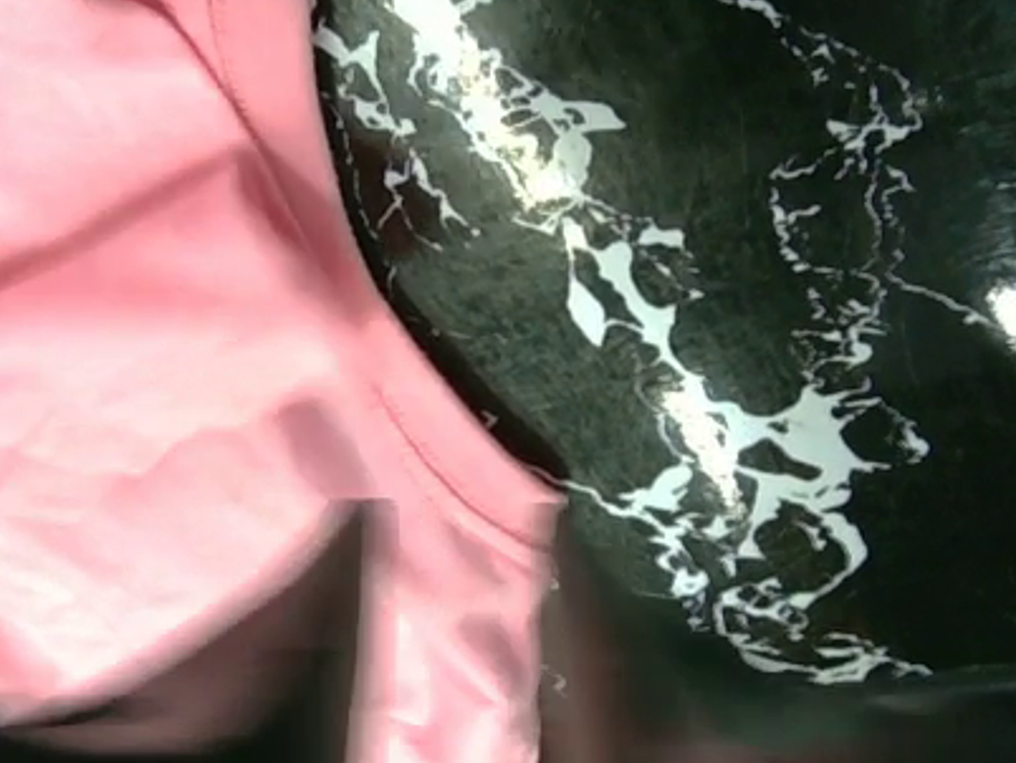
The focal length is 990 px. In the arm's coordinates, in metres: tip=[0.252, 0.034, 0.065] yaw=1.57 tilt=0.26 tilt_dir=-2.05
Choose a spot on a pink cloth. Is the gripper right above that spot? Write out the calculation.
Pink cloth: pixel (31, 357)
Where the gripper would land: (529, 287)
Offset right in the picture ≈ -0.104 m
Offset up in the picture ≈ -0.022 m
Picture right, in the arm's axes = (cos(yaw), sin(yaw)) = (cos(1.57), sin(1.57)) = (0.001, 1.000)
Picture up, in the arm's axes = (-sin(yaw), cos(yaw)) = (-1.000, 0.001)
Move = offset right × picture right + offset up × picture up = -0.104 × (0.001, 1.000) + (-0.022) × (-1.000, 0.001) = (0.022, -0.104) m
Target = tip + move = (0.252, 0.034) + (0.022, -0.104) = (0.274, -0.070) m
Length of the move = √(0.022² + (-0.104)²) = 0.106 m
Lined up (within 0.02 m)? 0.106 ≥ 0.02, so no
